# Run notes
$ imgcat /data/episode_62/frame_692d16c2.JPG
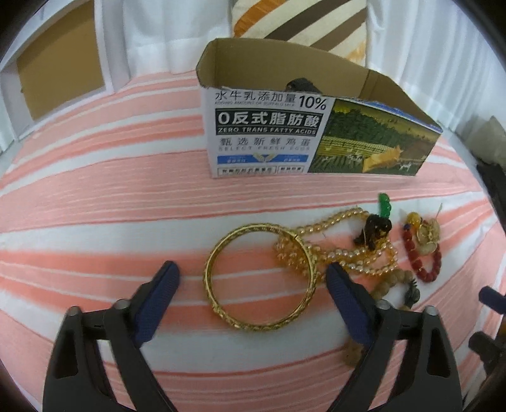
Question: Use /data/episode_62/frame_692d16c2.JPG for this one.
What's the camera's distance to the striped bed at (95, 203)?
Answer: About 13.7 centimeters.

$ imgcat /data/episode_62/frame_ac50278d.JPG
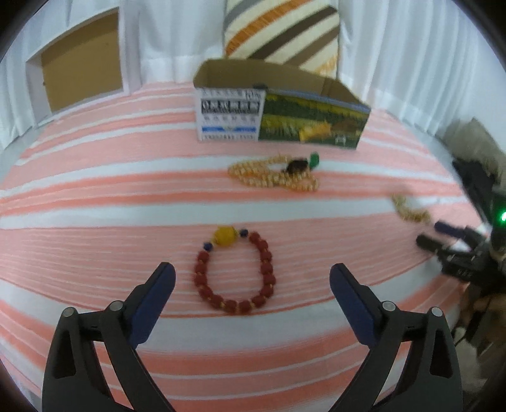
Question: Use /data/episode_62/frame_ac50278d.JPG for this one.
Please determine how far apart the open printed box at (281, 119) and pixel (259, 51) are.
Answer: roughly 36.9 centimeters

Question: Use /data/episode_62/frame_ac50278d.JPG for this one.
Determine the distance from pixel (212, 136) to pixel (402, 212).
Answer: Roughly 29.7 centimeters in a straight line.

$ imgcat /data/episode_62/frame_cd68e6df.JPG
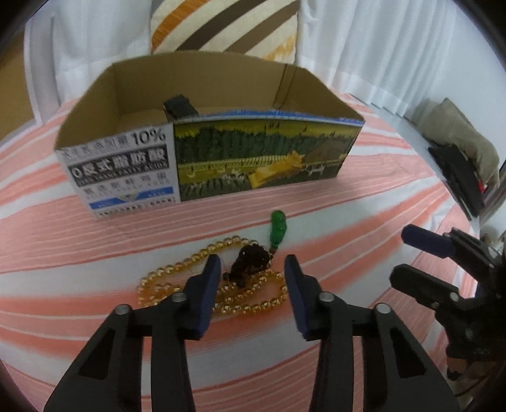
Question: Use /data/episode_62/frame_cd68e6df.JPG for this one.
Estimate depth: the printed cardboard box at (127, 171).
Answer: Around 11.4 centimeters.

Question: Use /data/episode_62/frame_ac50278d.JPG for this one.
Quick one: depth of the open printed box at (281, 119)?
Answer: Somewhere near 25.0 centimeters.

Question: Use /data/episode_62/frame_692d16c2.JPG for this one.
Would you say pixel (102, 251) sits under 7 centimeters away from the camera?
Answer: nope

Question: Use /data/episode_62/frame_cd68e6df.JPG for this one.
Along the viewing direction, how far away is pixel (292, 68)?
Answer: Its depth is about 25.5 centimeters.

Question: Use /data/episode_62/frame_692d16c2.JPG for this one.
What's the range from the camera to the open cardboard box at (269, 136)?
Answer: Looks like 13.6 centimeters.

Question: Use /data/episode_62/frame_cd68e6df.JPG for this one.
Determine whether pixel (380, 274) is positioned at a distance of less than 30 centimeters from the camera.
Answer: yep

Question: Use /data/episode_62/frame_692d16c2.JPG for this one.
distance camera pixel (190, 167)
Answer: Its depth is about 16.9 centimeters.

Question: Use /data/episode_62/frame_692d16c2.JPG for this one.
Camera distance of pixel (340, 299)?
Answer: Roughly 8.7 centimeters.

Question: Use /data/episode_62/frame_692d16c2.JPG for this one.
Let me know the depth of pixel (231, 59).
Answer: It's 22.3 centimeters away.

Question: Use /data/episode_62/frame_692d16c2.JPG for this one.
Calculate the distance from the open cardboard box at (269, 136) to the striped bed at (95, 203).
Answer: 16.4 centimeters or so.

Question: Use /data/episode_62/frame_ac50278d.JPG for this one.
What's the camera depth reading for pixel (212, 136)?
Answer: Looks like 25.8 centimeters.

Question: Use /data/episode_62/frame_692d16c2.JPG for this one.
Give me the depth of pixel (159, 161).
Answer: Depth: 17.3 centimeters.

